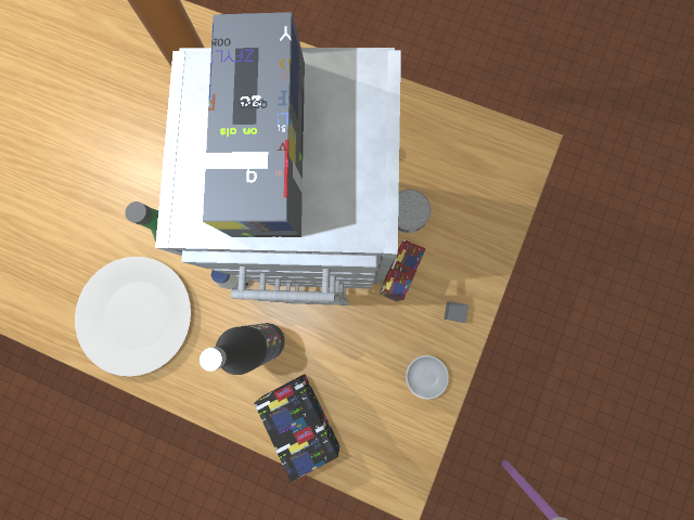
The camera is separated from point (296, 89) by 37 cm.
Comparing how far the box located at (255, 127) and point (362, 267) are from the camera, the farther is point (362, 267).
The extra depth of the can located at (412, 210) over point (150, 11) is 36 cm.
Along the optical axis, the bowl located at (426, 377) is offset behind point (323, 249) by 41 cm.
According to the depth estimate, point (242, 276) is 44 cm from the camera.
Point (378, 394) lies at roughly 81 cm from the camera.
